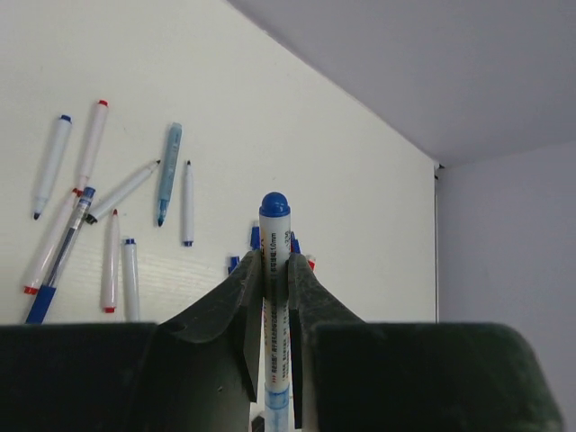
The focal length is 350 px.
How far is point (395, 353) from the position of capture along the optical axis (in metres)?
0.032

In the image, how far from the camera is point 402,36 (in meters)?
0.459

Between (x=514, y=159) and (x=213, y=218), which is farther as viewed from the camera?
(x=514, y=159)

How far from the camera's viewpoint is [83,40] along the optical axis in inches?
12.02

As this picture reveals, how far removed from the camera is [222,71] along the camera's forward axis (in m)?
0.407

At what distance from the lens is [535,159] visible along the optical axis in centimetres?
70.4

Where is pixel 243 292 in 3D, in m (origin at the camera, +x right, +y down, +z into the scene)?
(-0.013, 0.020, 0.099)

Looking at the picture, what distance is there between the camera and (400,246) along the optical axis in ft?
2.107

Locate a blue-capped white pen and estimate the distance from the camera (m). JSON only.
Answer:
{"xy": [275, 235], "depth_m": 0.130}

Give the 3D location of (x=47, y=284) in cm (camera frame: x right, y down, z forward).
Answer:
(-18.4, 4.8, 26.4)

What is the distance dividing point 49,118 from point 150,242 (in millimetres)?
130

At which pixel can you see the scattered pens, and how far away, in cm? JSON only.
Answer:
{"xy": [169, 171], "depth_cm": 33.9}

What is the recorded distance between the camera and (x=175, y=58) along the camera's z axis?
0.367 m

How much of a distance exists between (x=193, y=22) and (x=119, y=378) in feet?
1.425

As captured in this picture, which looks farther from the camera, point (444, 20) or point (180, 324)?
point (444, 20)

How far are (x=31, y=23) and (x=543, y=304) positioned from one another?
2.704ft

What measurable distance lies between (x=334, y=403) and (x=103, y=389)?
0.068 feet

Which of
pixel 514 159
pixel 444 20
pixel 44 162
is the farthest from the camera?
pixel 514 159

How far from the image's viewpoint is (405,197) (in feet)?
2.223
